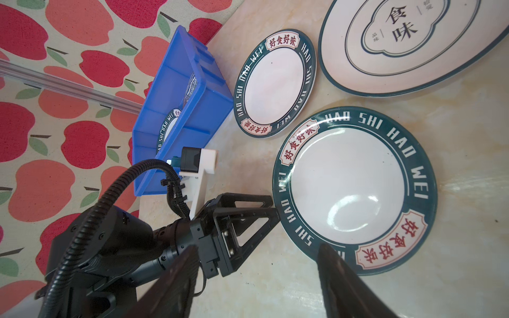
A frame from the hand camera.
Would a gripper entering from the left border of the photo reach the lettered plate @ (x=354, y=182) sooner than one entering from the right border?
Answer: no
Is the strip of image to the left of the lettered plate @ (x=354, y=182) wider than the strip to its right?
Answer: yes
